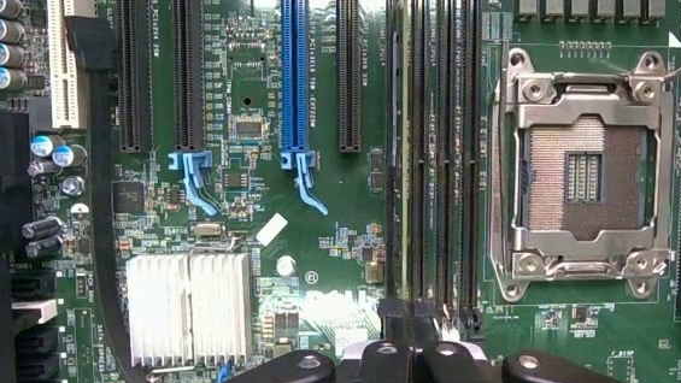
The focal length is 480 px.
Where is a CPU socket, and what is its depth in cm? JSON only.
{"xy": [582, 140], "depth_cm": 19.2}
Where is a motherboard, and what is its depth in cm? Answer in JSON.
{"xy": [301, 100], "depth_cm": 18.1}
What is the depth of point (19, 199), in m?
0.177
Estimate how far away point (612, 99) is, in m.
0.189
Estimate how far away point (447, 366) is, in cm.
10.2
